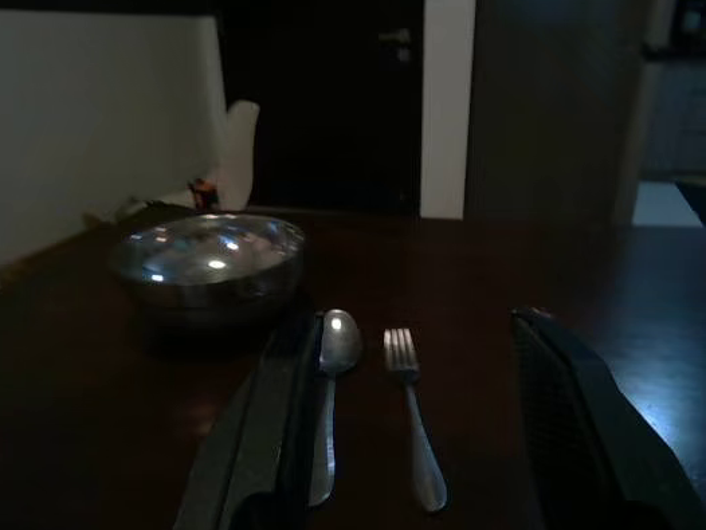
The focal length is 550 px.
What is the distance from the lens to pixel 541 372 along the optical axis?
92mm

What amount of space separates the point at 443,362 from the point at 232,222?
0.228 metres

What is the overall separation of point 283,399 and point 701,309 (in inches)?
18.13

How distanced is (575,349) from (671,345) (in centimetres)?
35.9

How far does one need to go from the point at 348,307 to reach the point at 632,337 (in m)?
0.218

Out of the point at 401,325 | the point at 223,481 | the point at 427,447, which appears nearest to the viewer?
the point at 223,481

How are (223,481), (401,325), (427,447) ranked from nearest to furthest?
(223,481), (427,447), (401,325)

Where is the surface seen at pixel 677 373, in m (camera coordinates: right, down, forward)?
(0.214, 0.072, 0.354)

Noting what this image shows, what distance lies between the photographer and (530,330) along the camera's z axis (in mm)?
100

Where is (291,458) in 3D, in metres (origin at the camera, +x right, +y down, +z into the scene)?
(-0.008, 0.026, 0.073)

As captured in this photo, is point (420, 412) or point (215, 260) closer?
point (420, 412)

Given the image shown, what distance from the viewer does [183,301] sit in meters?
0.382

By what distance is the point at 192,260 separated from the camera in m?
0.446

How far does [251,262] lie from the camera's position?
442mm

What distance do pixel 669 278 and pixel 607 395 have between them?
484 mm

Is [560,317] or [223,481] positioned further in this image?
[560,317]

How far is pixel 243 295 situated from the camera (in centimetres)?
39.0

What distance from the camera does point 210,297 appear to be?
1.255ft

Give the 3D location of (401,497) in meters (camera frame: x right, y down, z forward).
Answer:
(0.024, 0.114, 0.266)

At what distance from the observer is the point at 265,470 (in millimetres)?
72

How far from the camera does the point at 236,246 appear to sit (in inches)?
18.11

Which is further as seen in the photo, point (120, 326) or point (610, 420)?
point (120, 326)

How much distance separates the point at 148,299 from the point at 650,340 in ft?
1.198
